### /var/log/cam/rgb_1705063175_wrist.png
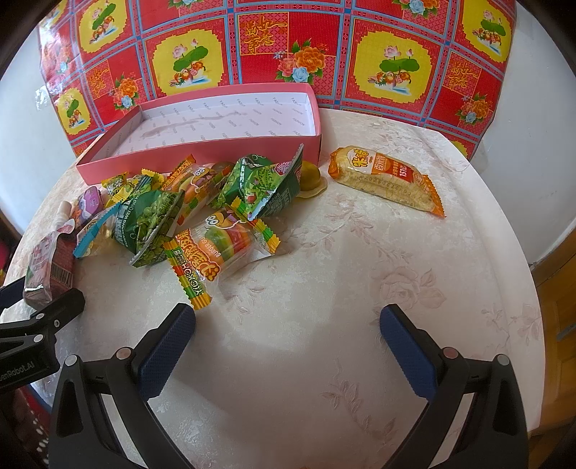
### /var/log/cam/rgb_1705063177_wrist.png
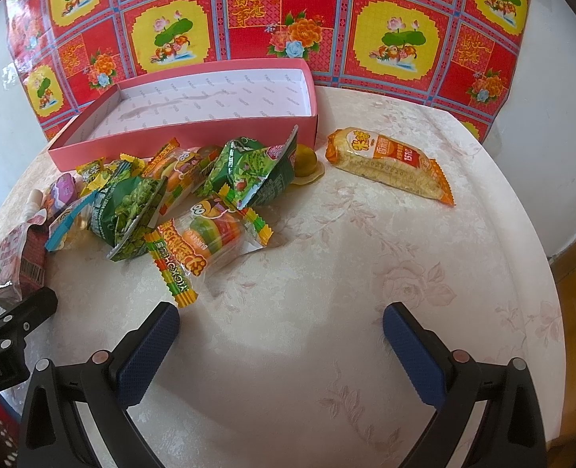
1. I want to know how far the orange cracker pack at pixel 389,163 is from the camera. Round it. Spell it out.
fifteen centimetres
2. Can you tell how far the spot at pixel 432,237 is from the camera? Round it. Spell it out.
fourteen centimetres
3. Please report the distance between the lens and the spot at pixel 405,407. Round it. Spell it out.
eight centimetres
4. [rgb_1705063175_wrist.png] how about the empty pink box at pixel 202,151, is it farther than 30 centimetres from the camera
no
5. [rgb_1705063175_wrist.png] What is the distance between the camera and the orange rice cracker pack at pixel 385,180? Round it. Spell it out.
fifteen centimetres
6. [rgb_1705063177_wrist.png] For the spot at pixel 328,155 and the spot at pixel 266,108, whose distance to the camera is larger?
the spot at pixel 266,108
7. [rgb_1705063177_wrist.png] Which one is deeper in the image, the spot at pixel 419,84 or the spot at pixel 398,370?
the spot at pixel 419,84
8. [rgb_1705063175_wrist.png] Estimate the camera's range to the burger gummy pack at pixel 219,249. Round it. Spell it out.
eleven centimetres
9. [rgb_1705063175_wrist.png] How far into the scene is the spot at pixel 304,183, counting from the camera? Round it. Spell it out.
sixteen centimetres
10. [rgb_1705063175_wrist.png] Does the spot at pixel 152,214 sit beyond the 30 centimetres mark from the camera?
no
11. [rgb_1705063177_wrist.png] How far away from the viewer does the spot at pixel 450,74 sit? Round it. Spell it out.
twenty-three centimetres
